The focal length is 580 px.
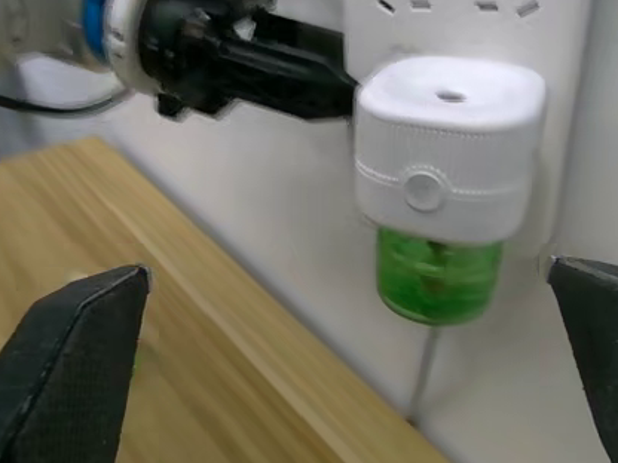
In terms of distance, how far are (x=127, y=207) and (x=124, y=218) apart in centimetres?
2.1

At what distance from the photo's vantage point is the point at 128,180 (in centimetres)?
62.9

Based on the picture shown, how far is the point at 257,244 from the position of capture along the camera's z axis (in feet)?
1.71

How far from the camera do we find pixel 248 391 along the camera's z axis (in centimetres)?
42.2

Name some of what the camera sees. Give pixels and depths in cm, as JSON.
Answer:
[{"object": "heater", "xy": [452, 138], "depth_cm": 15.4}]

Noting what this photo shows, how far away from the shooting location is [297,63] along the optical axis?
8.84 inches

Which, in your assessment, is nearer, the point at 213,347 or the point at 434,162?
the point at 434,162

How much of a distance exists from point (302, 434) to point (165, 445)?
0.299 feet

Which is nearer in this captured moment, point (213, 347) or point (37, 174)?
point (213, 347)

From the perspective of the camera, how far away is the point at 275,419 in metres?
0.41

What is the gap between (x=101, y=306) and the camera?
0.08 meters

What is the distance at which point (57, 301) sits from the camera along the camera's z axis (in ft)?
0.26

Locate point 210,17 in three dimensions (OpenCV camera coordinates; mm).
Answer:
(-40, -87, 234)

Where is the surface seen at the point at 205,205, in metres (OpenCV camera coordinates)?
(-0.102, -0.025, 0.572)

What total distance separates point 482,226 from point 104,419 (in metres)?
0.12

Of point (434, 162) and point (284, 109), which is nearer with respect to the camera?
point (434, 162)

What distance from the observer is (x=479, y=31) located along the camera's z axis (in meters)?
0.19

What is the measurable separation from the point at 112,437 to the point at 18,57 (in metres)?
0.23
